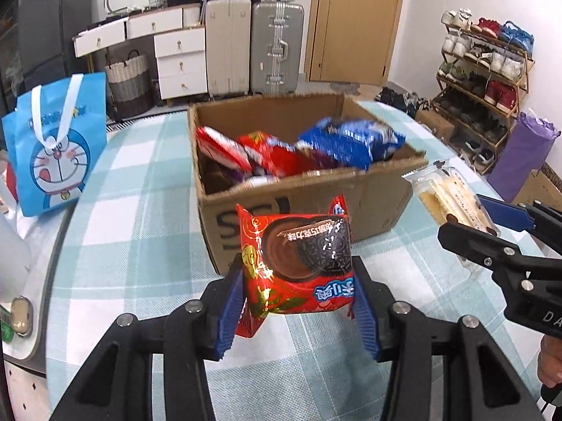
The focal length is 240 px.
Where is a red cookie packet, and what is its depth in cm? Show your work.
Pixel: (295, 258)
Edge pixels: (243, 271), (352, 271)
Span in the image = 352 - 243 = 109 px
Physical span ~ 5.0 cm
Depth = focal length * physical span / span in the image = 240 * 5.0 / 109 = 11.0 cm
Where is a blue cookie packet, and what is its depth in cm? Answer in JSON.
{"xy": [348, 140], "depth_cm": 22.8}
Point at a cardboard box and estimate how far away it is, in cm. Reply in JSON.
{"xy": [305, 203], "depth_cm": 22.0}
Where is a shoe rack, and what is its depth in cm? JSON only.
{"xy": [486, 81], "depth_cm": 141.6}
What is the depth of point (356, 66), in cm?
261.7
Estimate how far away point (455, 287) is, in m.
0.274
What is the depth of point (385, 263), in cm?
29.8
